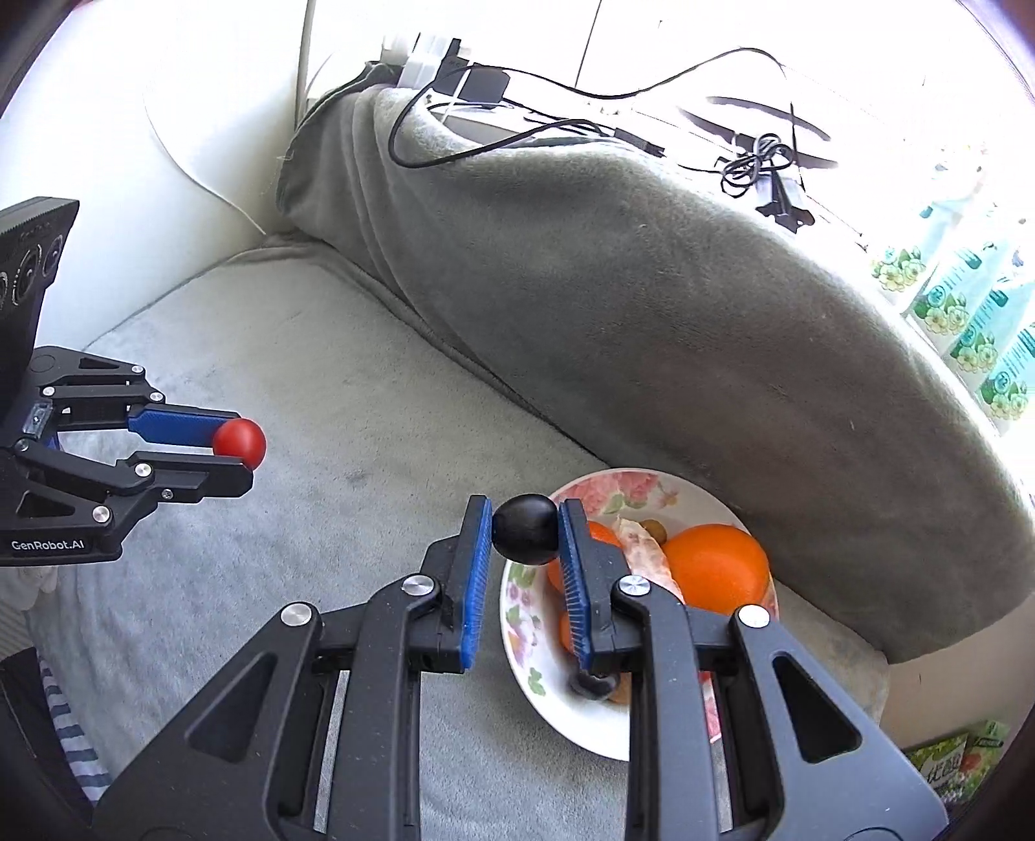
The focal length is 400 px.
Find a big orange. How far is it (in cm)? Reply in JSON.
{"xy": [720, 567], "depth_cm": 17.5}
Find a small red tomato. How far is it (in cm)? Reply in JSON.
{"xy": [239, 439], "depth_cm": 13.4}
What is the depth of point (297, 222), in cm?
36.5
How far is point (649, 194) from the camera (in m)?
0.169
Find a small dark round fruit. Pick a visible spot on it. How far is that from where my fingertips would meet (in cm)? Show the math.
Where the fingertips would meet: pixel (523, 519), depth ≈ 12.9 cm
Small dark round fruit: pixel (526, 521), depth ≈ 11.7 cm
Ahead = object depth - fingertip depth = 11.7 - 12.9 = -1.2 cm
Right of the fingertips ≈ 0.1 cm
Down from the fingertips ≈ -0.3 cm
Straight-line distance = √(ahead² + right² + down²) = √((-1.2)² + 0.1² + (-0.3)²) = 1.2 cm
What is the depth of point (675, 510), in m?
0.243
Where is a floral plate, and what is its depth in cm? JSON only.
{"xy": [638, 495], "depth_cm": 24.3}
